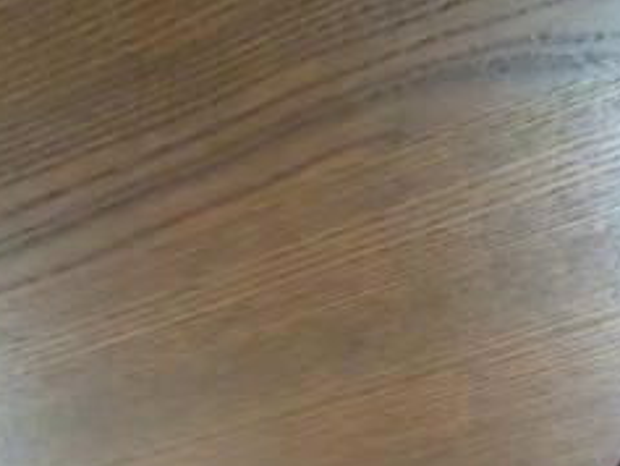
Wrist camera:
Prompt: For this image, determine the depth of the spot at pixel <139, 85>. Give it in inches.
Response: ~7.5 inches

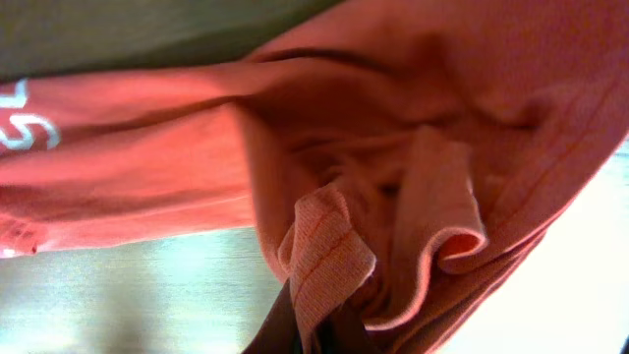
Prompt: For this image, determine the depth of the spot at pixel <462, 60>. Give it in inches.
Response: ~6.7 inches

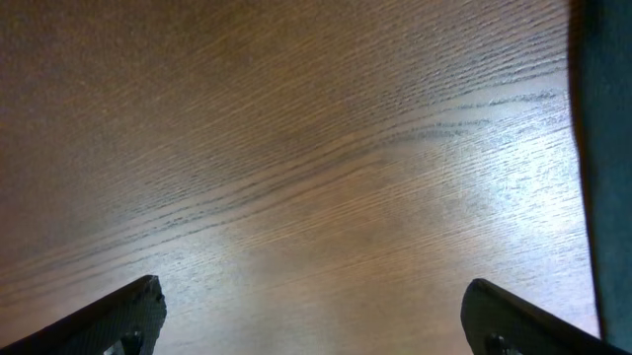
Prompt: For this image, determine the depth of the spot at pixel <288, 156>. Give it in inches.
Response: ~7.8 inches

